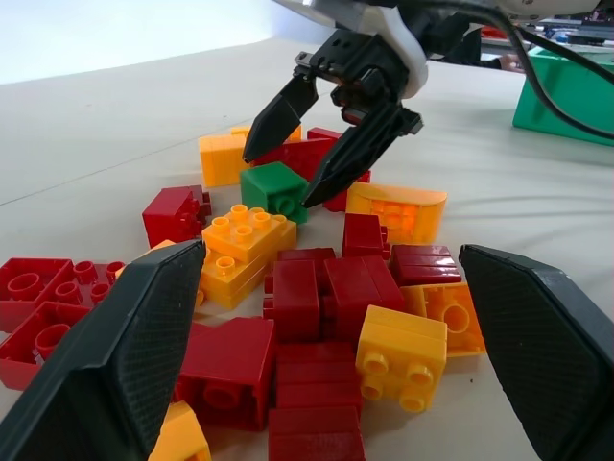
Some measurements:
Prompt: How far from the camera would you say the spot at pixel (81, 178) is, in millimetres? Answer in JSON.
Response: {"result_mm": 310}

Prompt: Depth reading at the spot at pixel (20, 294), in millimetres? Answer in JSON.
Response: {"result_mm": 162}

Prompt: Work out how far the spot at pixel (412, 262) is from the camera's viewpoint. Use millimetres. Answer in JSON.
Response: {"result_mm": 197}

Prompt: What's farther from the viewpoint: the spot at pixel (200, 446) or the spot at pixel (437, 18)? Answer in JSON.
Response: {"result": "spot at pixel (437, 18)"}

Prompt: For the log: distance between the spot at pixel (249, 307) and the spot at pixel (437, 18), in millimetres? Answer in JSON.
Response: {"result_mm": 196}

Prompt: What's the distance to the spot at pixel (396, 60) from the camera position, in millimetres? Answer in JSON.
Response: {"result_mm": 224}

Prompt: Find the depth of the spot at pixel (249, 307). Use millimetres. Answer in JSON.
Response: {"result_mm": 191}

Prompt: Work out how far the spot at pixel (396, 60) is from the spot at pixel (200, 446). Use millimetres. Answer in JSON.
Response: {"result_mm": 217}

